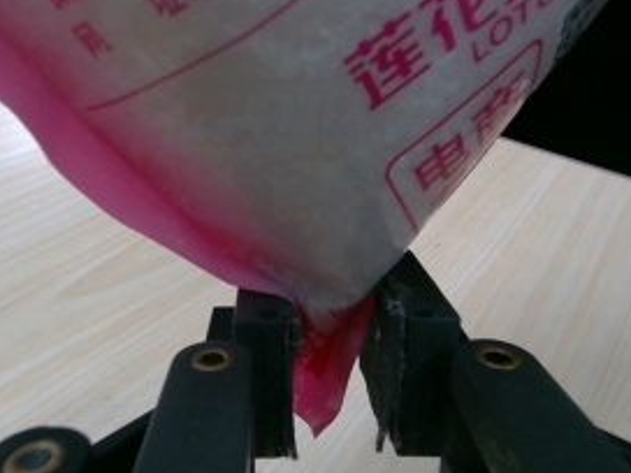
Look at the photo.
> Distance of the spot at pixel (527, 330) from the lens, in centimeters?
19.2 centimeters.
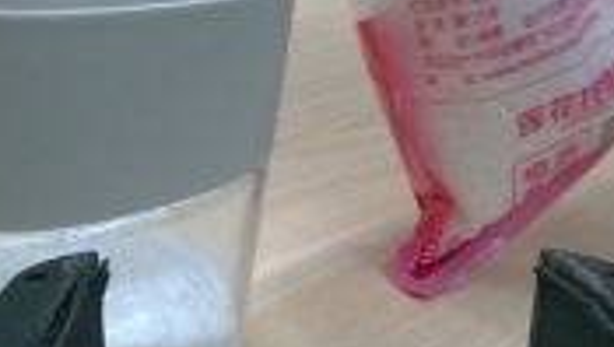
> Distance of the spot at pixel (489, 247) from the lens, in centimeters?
23.3 centimeters.
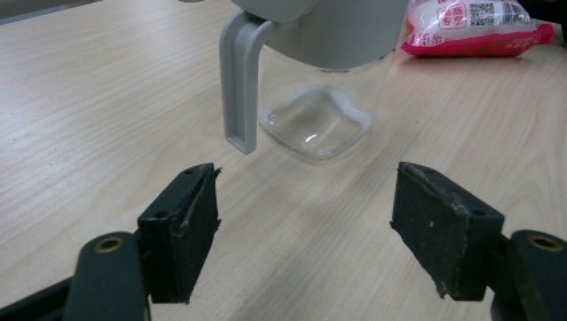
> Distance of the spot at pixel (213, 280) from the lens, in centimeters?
13.5 centimeters.
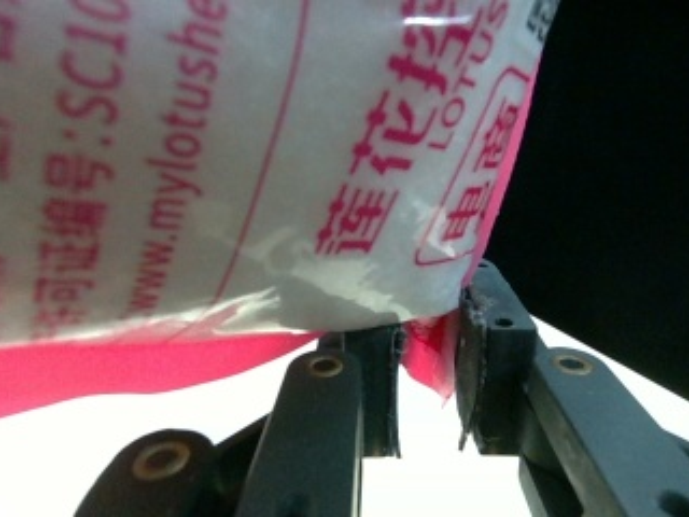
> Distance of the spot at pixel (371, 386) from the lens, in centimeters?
8.0 centimeters.
